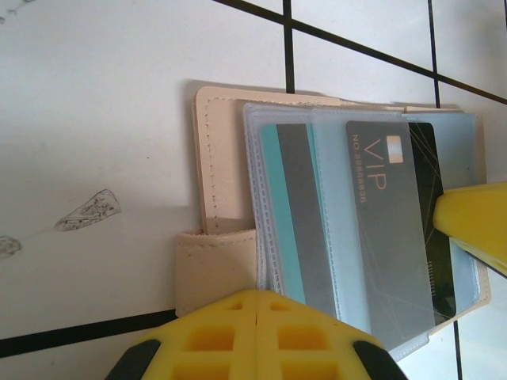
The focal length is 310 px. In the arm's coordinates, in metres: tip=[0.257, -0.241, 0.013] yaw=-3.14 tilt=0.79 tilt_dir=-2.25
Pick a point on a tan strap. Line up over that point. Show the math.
Tan strap: at (214, 269)
Going straight down, the gripper lands at: (246, 302)
Offset right in the picture ≈ -0.016 m
Offset up in the picture ≈ 0.012 m
Picture right, in the arm's axes = (cos(yaw), sin(yaw)) = (cos(-3.14), sin(-3.14)) = (-1.000, -0.002)
Picture up, in the arm's axes = (-sin(yaw), cos(yaw)) = (0.002, -1.000)
Move = offset right × picture right + offset up × picture up = -0.016 × (-1.000, -0.002) + 0.012 × (0.002, -1.000) = (0.016, -0.012) m
New position = tip + move = (0.257, -0.241) + (0.016, -0.012) = (0.273, -0.253) m
Length of the move = √(0.016² + (-0.012)²) = 0.02000 m
Lined up before moving (within 0.02 m)? 0.02000 ≥ 0.02, so no
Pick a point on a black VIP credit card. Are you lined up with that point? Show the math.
Black VIP credit card: at (388, 222)
Going straight down, the gripper lands at: (246, 302)
Offset right in the picture ≈ 0.055 m
Offset up in the picture ≈ 0.025 m
Picture right, in the arm's axes = (cos(yaw), sin(yaw)) = (cos(-3.14), sin(-3.14)) = (-1.000, -0.002)
Picture up, in the arm's axes = (-sin(yaw), cos(yaw)) = (0.002, -1.000)
Move = offset right × picture right + offset up × picture up = 0.055 × (-1.000, -0.002) + 0.025 × (0.002, -1.000) = (-0.055, -0.025) m
New position = tip + move = (0.257, -0.241) + (-0.055, -0.025) = (0.202, -0.266) m
Length of the move = √((-0.055)² + (-0.025)²) = 0.060 m
Lined up (within 0.02 m)? 0.060 ≥ 0.02, so no
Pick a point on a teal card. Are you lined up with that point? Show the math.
Teal card: at (286, 214)
Going straight down, the gripper lands at: (246, 302)
Offset right in the picture ≈ 0.007 m
Offset up in the picture ≈ 0.027 m
Picture right, in the arm's axes = (cos(yaw), sin(yaw)) = (cos(-3.14), sin(-3.14)) = (-1.000, -0.002)
Picture up, in the arm's axes = (-sin(yaw), cos(yaw)) = (0.002, -1.000)
Move = offset right × picture right + offset up × picture up = 0.007 × (-1.000, -0.002) + 0.027 × (0.002, -1.000) = (-0.007, -0.027) m
New position = tip + move = (0.257, -0.241) + (-0.007, -0.027) = (0.250, -0.268) m
Length of the move = √((-0.007)² + (-0.027)²) = 0.028 m
Lined up (within 0.02 m)? 0.028 ≥ 0.02, so no
